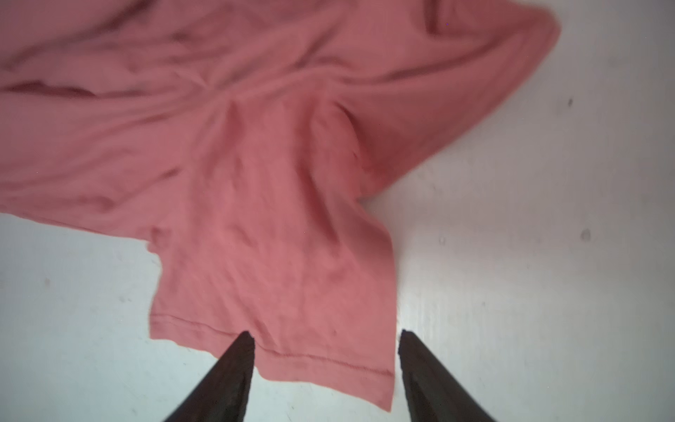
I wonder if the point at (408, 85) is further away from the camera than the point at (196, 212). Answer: no
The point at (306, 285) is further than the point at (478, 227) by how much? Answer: 2.6 cm
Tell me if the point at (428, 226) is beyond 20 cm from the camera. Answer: no
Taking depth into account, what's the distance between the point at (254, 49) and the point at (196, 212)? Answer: 12.6 cm
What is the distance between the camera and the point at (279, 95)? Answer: 17.2 cm
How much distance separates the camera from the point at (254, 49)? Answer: 17.5 cm
